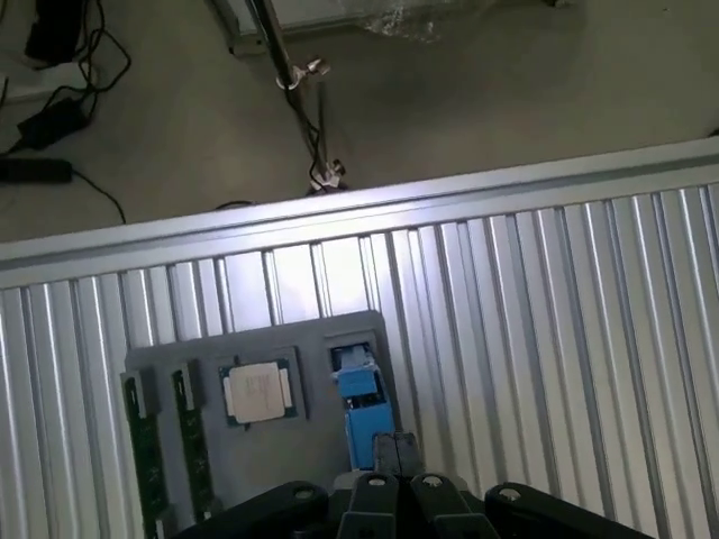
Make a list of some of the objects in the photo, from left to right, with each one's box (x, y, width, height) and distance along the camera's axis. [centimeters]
white power strip: [6, 63, 81, 40], 118.2 cm
black power adapter: [17, 98, 73, 52], 119.1 cm
green RAM module: [124, 373, 45, 166], 32.5 cm
gray plastic tray: [125, 312, 273, 217], 34.0 cm
green RAM module: [172, 363, 45, 159], 31.9 cm
metal pole: [246, 0, 82, 180], 33.5 cm
blue connector: [331, 344, 64, 125], 19.0 cm

